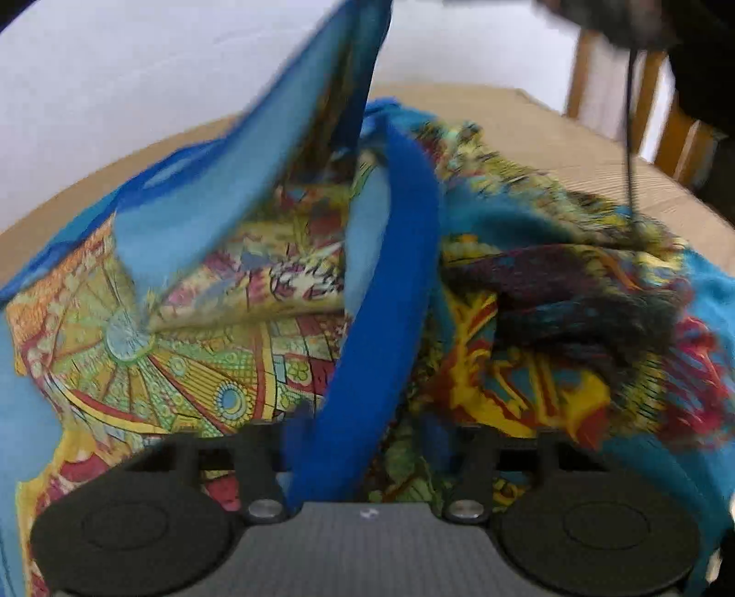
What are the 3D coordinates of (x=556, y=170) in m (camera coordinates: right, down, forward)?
(0.259, -0.203, 0.373)

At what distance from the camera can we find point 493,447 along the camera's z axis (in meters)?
0.083

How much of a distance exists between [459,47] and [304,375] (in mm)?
863

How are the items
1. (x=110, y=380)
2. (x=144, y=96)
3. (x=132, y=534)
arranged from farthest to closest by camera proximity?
(x=144, y=96) → (x=110, y=380) → (x=132, y=534)

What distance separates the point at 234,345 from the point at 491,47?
947 millimetres

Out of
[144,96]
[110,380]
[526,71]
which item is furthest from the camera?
[526,71]

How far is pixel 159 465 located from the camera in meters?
0.075

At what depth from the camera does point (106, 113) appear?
0.406 metres

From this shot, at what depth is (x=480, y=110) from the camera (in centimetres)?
53.8

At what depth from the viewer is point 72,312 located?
0.226m

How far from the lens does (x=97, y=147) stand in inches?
17.28

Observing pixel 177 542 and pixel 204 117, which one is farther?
pixel 204 117

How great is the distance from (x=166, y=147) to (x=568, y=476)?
672 mm

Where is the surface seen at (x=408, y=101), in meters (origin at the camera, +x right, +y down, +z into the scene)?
(0.087, -0.425, 0.558)

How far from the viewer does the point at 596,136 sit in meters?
0.520

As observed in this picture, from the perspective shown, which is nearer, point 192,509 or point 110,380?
point 192,509

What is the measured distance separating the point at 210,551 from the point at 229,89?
695 millimetres

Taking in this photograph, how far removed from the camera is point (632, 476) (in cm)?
5.6

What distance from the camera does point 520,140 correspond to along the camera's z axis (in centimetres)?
43.8

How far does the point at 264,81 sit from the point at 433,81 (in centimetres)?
41.1

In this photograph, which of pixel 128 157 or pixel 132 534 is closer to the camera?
pixel 132 534

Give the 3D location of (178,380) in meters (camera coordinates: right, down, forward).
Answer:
(-0.114, 0.036, 0.188)

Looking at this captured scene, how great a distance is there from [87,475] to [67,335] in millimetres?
135
